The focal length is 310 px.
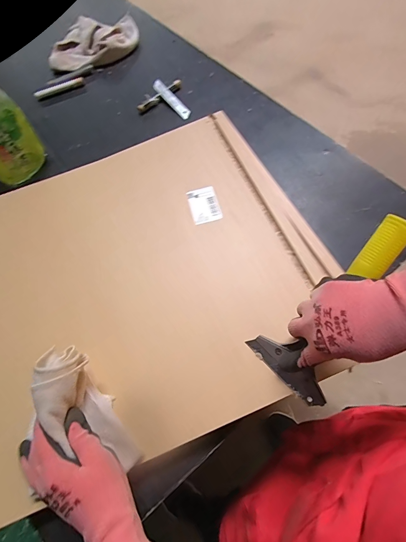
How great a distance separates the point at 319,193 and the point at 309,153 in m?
0.084

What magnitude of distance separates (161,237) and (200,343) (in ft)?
0.535

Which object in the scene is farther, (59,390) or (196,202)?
(196,202)

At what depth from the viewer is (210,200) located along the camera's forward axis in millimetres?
462

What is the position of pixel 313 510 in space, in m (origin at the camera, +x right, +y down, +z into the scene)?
(0.140, 0.300, 0.388)

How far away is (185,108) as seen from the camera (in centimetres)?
59.2

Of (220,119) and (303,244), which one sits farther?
(220,119)

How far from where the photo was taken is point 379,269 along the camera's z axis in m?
0.297

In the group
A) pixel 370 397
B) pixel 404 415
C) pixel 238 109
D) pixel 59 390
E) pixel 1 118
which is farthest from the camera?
pixel 370 397

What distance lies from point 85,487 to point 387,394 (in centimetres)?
116.3

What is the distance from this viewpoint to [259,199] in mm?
458

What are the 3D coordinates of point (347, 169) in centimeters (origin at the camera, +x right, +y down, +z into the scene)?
(23.8, -16.7, 50.7)

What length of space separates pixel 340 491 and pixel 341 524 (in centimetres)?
3.3

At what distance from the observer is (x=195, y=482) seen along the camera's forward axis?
3.211 ft

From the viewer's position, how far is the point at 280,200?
0.466 metres

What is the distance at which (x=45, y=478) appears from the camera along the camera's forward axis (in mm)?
277

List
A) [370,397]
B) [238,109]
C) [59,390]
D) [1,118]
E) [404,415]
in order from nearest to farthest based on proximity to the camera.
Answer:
1. [59,390]
2. [404,415]
3. [1,118]
4. [238,109]
5. [370,397]

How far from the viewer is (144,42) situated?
687 millimetres

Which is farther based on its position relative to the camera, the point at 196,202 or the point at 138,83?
the point at 138,83

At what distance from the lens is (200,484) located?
97.7 cm

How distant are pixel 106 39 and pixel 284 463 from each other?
0.894 metres

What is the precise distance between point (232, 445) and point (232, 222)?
86.3cm

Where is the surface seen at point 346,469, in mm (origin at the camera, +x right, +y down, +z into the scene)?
(179, 249, 385)
